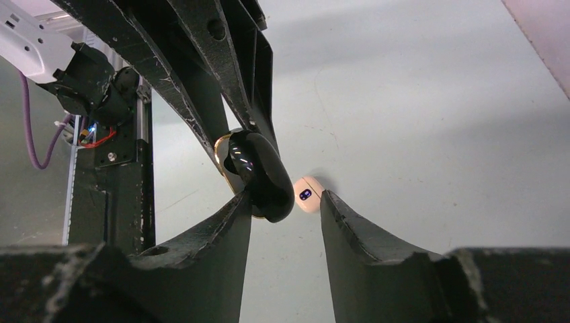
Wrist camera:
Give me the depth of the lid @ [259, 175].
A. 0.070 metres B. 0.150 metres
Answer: B. 0.150 metres
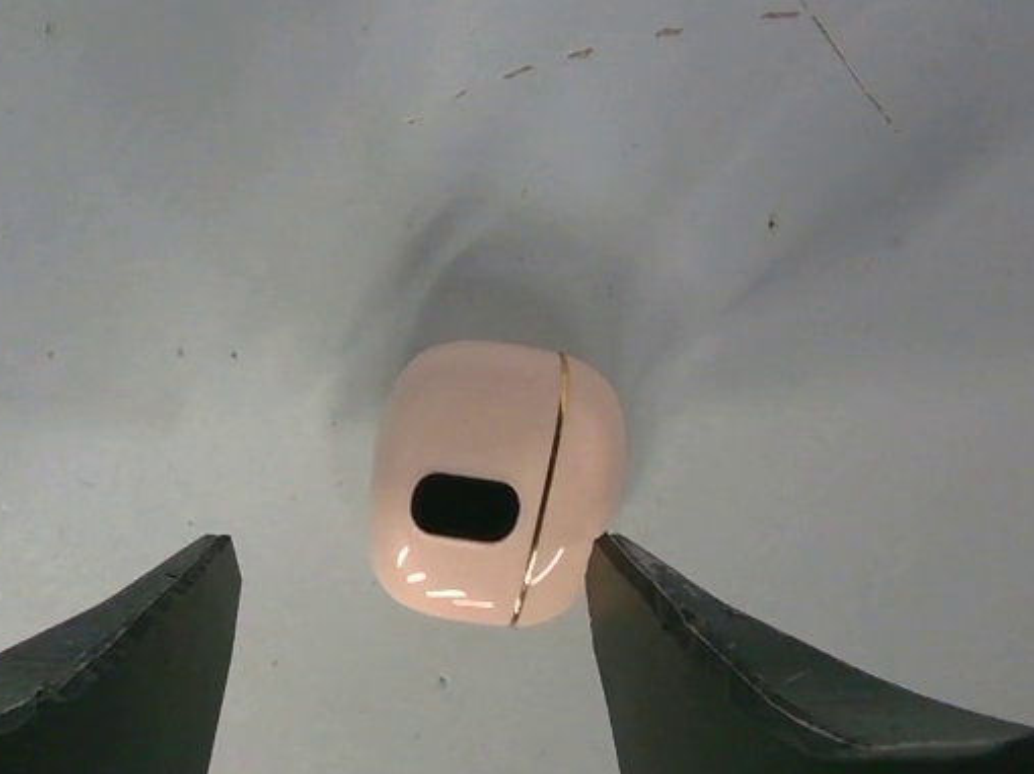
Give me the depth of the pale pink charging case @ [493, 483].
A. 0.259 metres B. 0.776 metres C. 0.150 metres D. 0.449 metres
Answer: C. 0.150 metres
